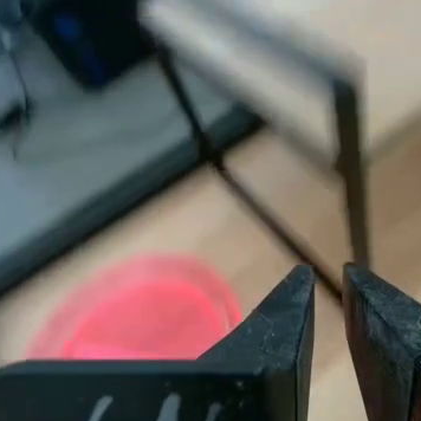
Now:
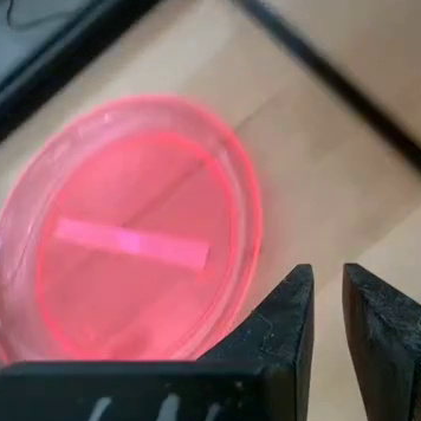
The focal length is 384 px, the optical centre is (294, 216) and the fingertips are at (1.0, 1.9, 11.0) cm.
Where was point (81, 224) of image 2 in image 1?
[96, 345]
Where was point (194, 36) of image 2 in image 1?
[200, 211]
